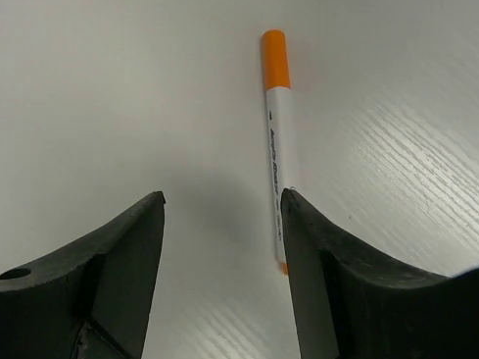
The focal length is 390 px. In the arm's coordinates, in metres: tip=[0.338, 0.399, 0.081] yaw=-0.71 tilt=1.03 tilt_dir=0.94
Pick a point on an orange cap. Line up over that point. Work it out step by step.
Orange cap: at (274, 40)
Where the gripper would land: (239, 201)
Gap right in the picture ≈ 0.020 m
Gap up in the picture ≈ 0.081 m
Picture right, in the arm's axes = (cos(yaw), sin(yaw)) = (cos(-0.71), sin(-0.71)) = (0.758, -0.652)
Picture up, in the arm's axes = (-sin(yaw), cos(yaw)) = (0.652, 0.758)
Move = gap right · picture right + gap up · picture up = 0.020 · (0.758, -0.652) + 0.081 · (0.652, 0.758) = (0.068, 0.048) m
Target = tip + move = (0.338, 0.399) + (0.068, 0.048) = (0.406, 0.447) m
Length of the move = √(0.068² + 0.048²) = 0.083 m
Lined up to begin with (within 0.02 m)? 0.083 ≥ 0.02, so no
